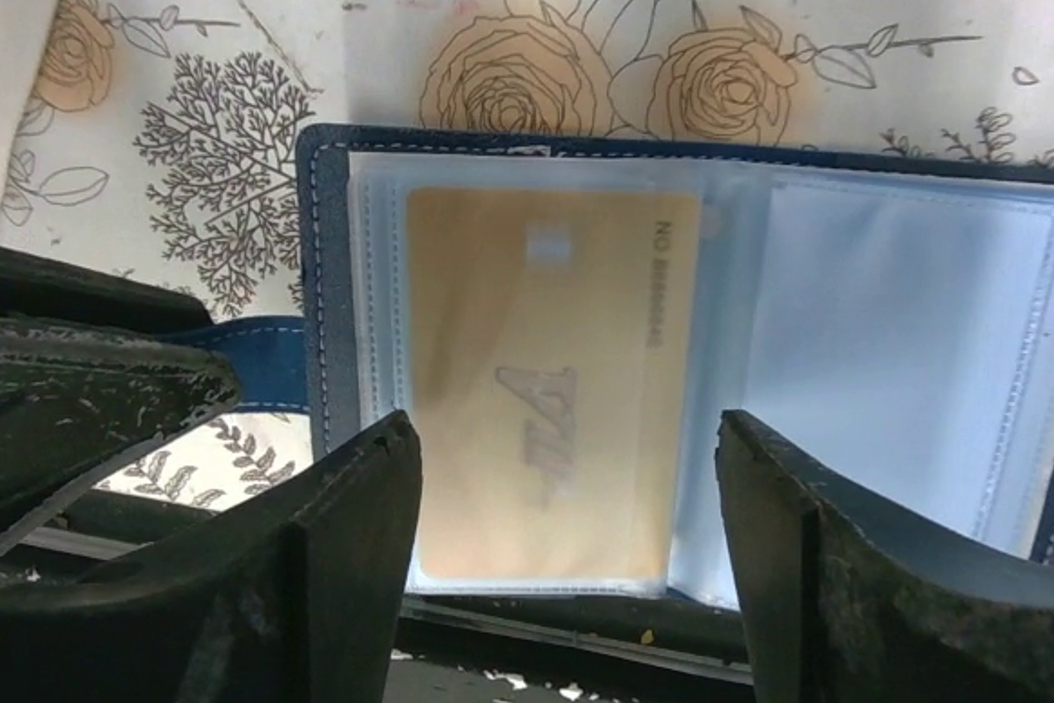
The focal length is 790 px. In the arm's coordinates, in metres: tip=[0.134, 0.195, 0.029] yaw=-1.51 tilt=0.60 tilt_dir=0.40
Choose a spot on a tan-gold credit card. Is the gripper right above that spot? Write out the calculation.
Tan-gold credit card: at (551, 270)
Going straight down, the gripper lands at: (577, 412)
Error right in the image: about -0.004 m
Error up in the image: about 0.029 m
Image right, in the arm's axes = (cos(yaw), sin(yaw)) = (cos(-1.51), sin(-1.51)) = (0.061, -0.998)
Image up, in the arm's axes = (-sin(yaw), cos(yaw)) = (0.998, 0.061)
Move = error right * image right + error up * image up = -0.004 * (0.061, -0.998) + 0.029 * (0.998, 0.061) = (0.029, 0.006) m
New position = tip + move = (0.134, 0.195) + (0.029, 0.006) = (0.163, 0.201) m
Length of the move = sqrt(0.029^2 + 0.006^2) = 0.030 m
Lined up (within 0.02 m)? 0.030 >= 0.02, so no
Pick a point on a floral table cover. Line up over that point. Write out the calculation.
Floral table cover: at (1053, 26)
Going straight down, the gripper lands at: (577, 412)
Error right in the image: about 0.080 m
Error up in the image: about 0.071 m
Image right, in the arm's axes = (cos(yaw), sin(yaw)) = (cos(-1.51), sin(-1.51)) = (0.061, -0.998)
Image up, in the arm's axes = (-sin(yaw), cos(yaw)) = (0.998, 0.061)
Move = error right * image right + error up * image up = 0.080 * (0.061, -0.998) + 0.071 * (0.998, 0.061) = (0.076, -0.076) m
New position = tip + move = (0.134, 0.195) + (0.076, -0.076) = (0.210, 0.119) m
Length of the move = sqrt(0.076^2 + (-0.076)^2) = 0.107 m
Lined up before the move (within 0.02 m)? 0.107 >= 0.02, so no
